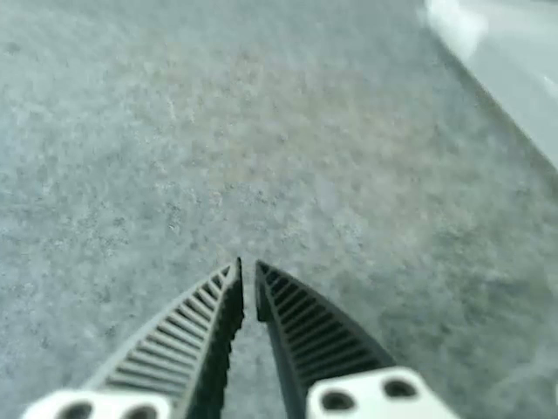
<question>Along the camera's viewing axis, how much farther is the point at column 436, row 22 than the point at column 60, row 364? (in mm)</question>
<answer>128 millimetres</answer>
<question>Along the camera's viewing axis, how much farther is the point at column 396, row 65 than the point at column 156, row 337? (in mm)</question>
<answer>220 millimetres</answer>
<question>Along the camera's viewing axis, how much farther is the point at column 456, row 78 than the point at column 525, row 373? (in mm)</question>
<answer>125 millimetres</answer>
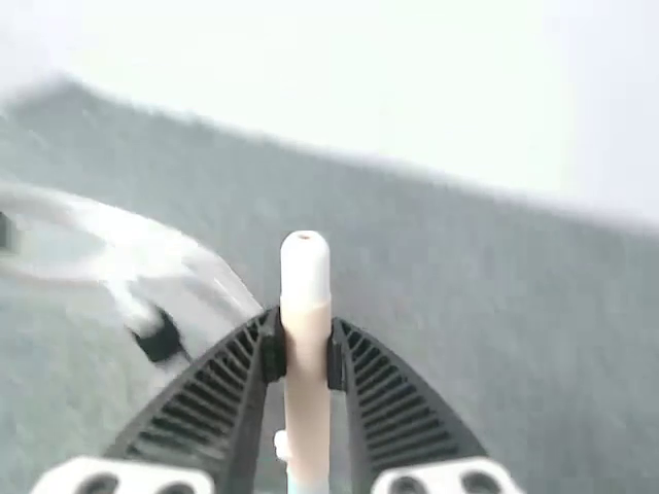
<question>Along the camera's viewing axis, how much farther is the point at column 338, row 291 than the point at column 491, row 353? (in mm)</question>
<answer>67 millimetres</answer>
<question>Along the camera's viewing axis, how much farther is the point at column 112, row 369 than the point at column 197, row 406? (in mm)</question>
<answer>316 millimetres</answer>
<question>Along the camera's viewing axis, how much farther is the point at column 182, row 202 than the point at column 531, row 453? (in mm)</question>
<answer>275 millimetres</answer>
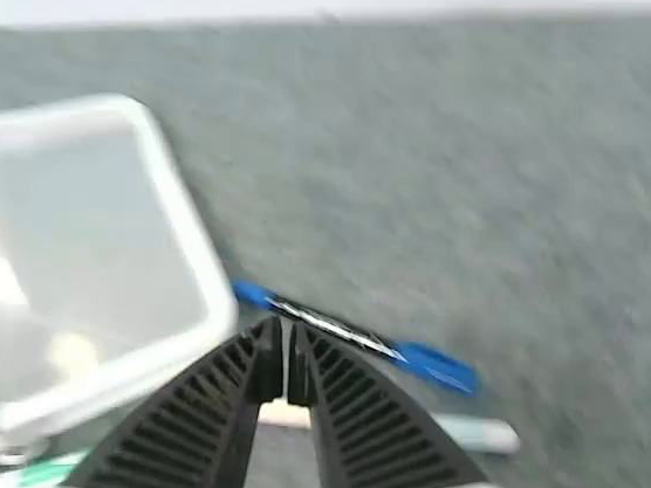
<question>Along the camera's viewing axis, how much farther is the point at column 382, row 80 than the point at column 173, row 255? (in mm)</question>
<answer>74 millimetres</answer>
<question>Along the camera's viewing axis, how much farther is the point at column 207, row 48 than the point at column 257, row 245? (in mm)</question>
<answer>115 millimetres</answer>
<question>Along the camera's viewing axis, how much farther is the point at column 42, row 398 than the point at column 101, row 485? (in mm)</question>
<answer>196 millimetres</answer>
